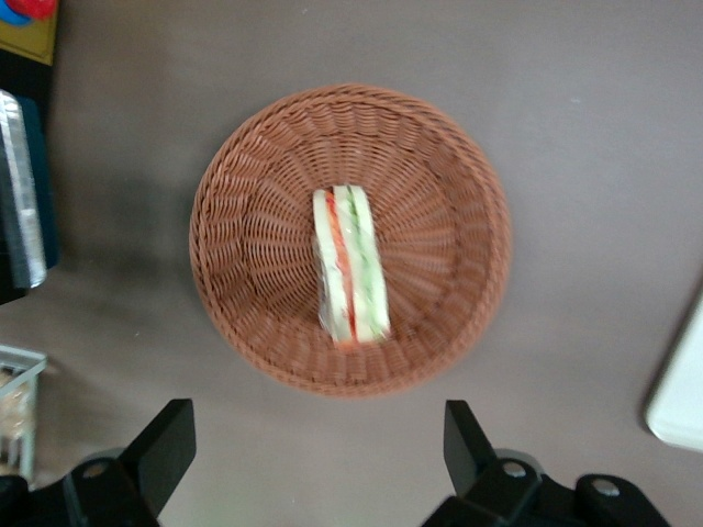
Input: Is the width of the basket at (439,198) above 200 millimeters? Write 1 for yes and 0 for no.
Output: 1
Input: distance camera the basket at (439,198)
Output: roughly 16.5 inches
